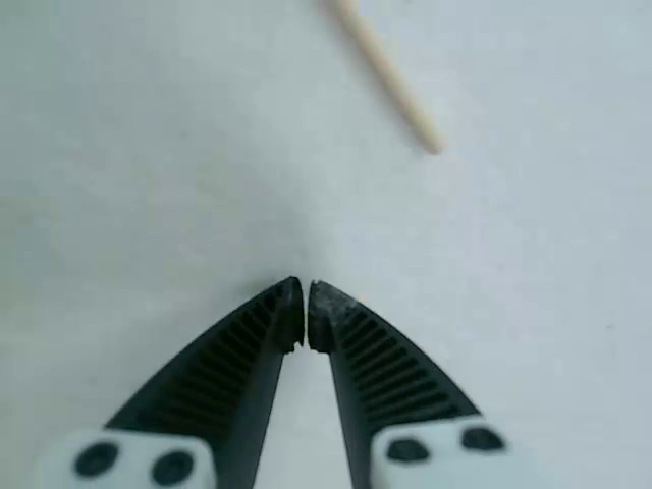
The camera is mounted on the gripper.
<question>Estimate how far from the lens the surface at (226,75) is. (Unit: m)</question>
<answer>~0.129 metres</answer>
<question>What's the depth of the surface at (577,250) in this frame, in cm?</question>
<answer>~15.6 centimetres</answer>
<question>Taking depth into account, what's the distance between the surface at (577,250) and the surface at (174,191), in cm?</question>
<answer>~13.2 centimetres</answer>
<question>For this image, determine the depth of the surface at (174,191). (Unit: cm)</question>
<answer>~13.4 centimetres</answer>
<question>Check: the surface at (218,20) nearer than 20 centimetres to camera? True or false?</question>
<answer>true</answer>
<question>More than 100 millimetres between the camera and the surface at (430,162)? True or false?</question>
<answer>true</answer>
